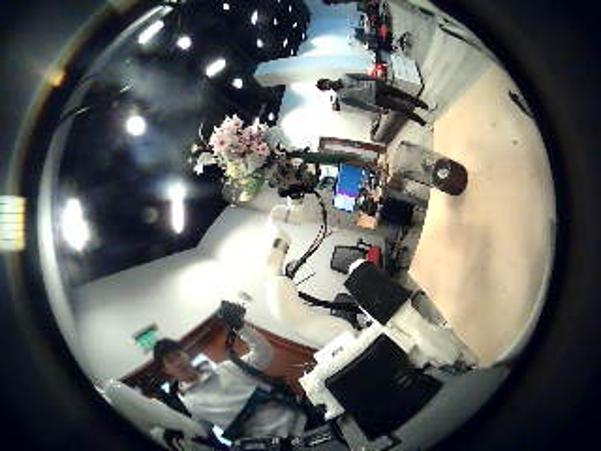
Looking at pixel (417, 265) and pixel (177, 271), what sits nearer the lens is pixel (417, 265).
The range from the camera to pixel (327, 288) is 1.87 m.
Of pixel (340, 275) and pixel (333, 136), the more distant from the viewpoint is pixel (333, 136).
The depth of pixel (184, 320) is 1.02 m.
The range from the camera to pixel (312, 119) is 3.64 m.
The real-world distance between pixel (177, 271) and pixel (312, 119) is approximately 4.85 m.
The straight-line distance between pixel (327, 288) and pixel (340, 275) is 0.31 m.
